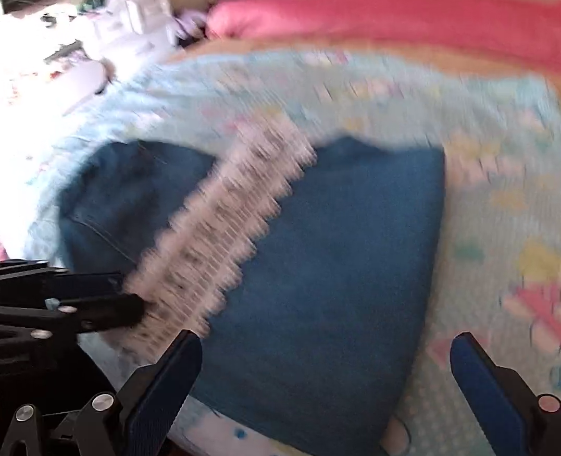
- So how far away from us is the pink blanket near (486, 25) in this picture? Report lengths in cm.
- 51.7 cm
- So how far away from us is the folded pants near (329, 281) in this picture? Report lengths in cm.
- 16.9 cm
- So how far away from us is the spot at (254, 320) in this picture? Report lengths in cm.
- 16.3 cm
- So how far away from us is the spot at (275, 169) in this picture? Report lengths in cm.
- 23.9 cm
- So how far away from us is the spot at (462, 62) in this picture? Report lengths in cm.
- 47.8 cm
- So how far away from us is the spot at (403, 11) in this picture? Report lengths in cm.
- 60.0 cm
